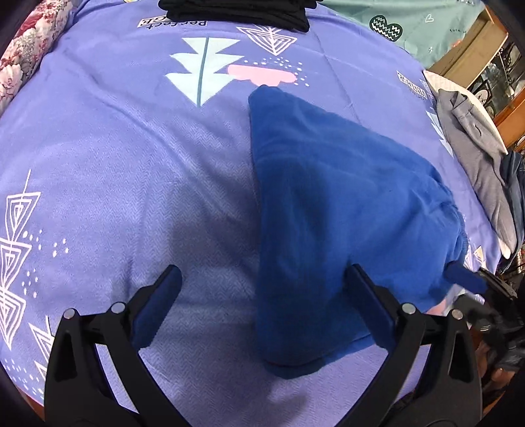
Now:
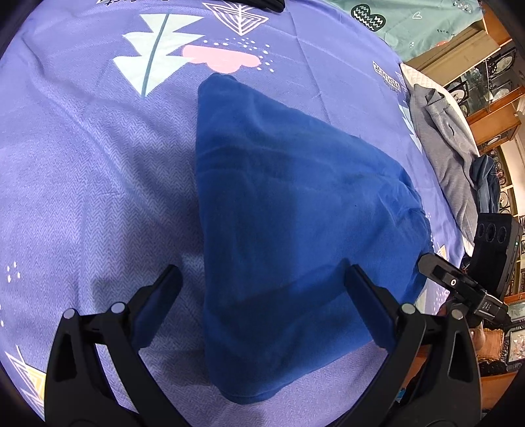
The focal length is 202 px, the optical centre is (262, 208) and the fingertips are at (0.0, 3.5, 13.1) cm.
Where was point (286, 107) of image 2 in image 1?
[325, 112]
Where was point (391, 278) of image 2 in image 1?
[421, 265]
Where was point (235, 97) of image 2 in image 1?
[283, 103]
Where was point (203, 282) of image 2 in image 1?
[255, 259]
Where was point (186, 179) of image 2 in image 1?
[242, 172]
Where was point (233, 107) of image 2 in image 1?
[282, 111]
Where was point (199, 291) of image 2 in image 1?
[250, 267]
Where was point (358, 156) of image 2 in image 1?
[389, 152]
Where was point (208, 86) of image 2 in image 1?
[258, 94]
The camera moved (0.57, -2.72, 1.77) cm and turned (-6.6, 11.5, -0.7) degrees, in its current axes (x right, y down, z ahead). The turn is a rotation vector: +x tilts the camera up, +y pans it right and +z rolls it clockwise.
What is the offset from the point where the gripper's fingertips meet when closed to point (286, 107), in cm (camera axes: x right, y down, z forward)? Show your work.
In image 1: (325, 112)
Lens distortion: too large to triangulate
Depth ≈ 12.8 cm
Right of the camera ≈ 1.7 cm
Down from the camera ≈ -7.0 cm
Offset = (right, down, depth) − fingertips = (1.7, -7.0, 12.8) − (0.0, 3.5, 13.1) = (1.7, -10.5, -0.3) cm
Is that point where the fingertips would close? no
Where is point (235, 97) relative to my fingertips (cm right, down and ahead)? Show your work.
In image 1: (283, 103)
Lens distortion: large, but it mostly cancels out here
Corrected for the turn = (283, 103) rotated by (6.6, -11.5, 0.7) degrees = (244, 72)
Disparity in y = 72 − 97 = -25 px
Pixels from centre = 72 − 208 = -136 px
Depth = (focal length × move down − pixels from centre × move ahead) / disparity = (202 × (-2.72) − (-136) × 1.77) / (-25) = (-549.44 − (-240.72)) / (-25) = -308.72 / (-25) = 12.3 cm
Right of the camera ≈ -1.8 cm
Down from the camera ≈ -7.7 cm
Offset = (right, down, depth) − fingertips = (-1.8, -7.7, 12.3) − (0.0, 3.5, 13.1) = (-1.8, -11.2, -0.8) cm
Is that point where the fingertips would close? no
